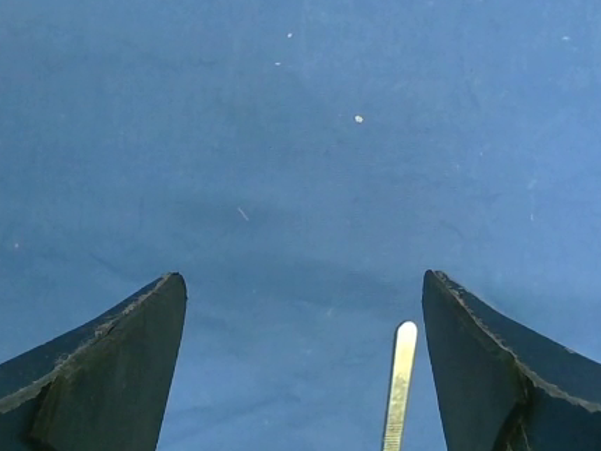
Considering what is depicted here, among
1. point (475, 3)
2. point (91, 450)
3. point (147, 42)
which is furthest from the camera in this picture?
point (475, 3)

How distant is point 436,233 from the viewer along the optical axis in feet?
0.885

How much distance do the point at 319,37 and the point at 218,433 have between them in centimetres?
19.6

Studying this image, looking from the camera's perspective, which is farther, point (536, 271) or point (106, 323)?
point (536, 271)

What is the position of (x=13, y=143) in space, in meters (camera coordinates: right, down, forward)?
(-0.113, -0.033, 0.218)

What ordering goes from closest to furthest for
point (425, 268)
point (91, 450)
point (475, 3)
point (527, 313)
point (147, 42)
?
point (91, 450) → point (147, 42) → point (475, 3) → point (425, 268) → point (527, 313)

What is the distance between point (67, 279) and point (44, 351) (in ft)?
0.491

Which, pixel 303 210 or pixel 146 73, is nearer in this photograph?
pixel 146 73

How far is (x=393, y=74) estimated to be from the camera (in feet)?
0.804

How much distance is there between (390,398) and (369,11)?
0.197 m

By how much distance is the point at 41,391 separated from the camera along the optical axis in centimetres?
7.9

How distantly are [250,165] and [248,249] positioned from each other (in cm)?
3.9

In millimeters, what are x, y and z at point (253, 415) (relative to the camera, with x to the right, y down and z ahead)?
(-23, 94, 278)

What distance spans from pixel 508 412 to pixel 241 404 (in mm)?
210

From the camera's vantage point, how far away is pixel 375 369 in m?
0.285

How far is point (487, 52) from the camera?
25.3 centimetres

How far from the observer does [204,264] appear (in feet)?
0.818

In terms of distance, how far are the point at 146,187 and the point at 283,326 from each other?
9.2 cm

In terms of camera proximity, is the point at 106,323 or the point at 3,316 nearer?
the point at 106,323

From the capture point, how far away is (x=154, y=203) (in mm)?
236

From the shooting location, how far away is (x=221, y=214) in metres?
0.244

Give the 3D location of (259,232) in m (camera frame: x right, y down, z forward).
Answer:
(-0.018, 0.003, 0.250)

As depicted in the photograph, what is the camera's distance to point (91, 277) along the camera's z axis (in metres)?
0.239
